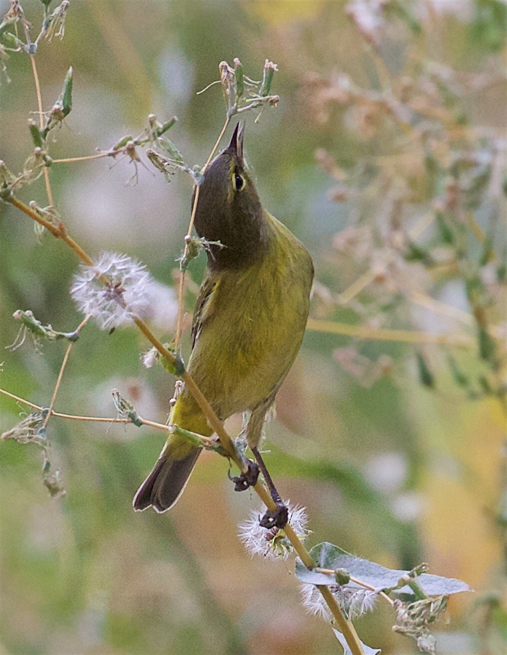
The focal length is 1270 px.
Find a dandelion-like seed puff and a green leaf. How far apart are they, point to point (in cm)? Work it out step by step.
Dandelion-like seed puff: at (114, 291), depth ≈ 33.1 cm
Green leaf: at (369, 573), depth ≈ 35.2 cm
Gap across the image ≈ 10.4 cm
Depth gap = 35.2 − 33.1 = 2.1 cm
Distance = √(gap across the image² + depth gap²) = √(10.4² + 2.1²) = 10.6 cm
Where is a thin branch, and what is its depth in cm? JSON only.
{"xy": [188, 234], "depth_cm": 33.6}
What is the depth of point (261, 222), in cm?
48.4
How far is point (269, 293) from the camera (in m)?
0.464
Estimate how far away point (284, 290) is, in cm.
46.6
